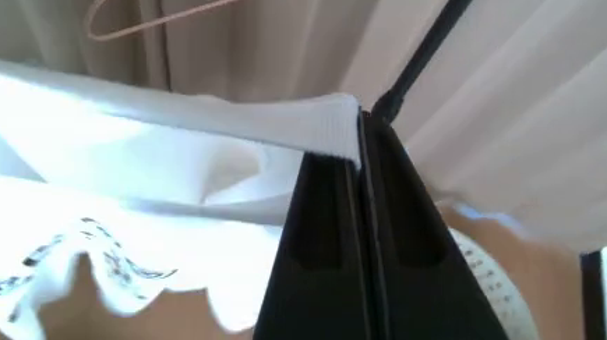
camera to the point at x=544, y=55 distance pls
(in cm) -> 80.3 cm from the camera.
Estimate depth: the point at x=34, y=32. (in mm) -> The camera is 1103 mm from the point at x=34, y=32.
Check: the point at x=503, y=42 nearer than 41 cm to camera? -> No.
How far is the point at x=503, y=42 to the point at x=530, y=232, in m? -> Around 0.949 m, point to point.
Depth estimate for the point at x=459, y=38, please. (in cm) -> The depth is 81.8 cm.
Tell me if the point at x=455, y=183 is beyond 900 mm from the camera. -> Yes.
